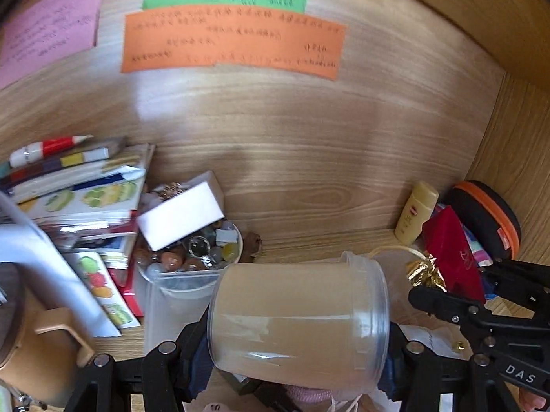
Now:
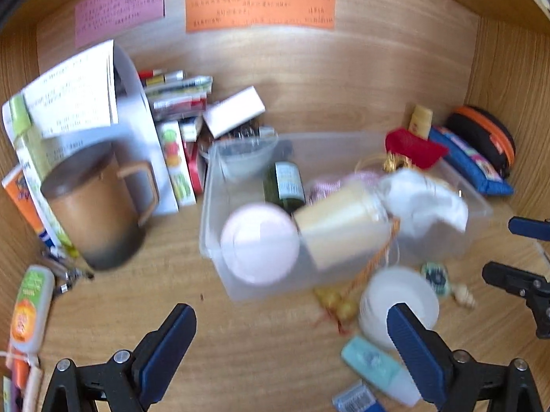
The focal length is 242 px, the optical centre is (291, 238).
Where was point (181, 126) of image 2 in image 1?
[103, 252]
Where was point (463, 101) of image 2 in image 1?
[468, 170]
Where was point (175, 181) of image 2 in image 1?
[109, 309]
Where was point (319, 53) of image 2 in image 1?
[310, 114]
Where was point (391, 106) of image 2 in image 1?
[389, 182]
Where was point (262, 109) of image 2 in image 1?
[216, 216]
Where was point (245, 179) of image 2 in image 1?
[195, 304]
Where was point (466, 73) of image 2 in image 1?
[478, 139]
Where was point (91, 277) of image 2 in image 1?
[44, 408]
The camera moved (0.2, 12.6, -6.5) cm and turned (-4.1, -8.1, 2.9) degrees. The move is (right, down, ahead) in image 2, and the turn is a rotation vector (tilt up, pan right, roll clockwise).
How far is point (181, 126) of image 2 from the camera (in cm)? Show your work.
Same point in image 1: (103, 252)
Lens distortion: too large to triangulate
Depth ≈ 22.1 cm
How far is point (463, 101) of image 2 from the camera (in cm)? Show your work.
Same point in image 1: (468, 170)
Lens distortion: too large to triangulate
Depth ≈ 36.0 cm
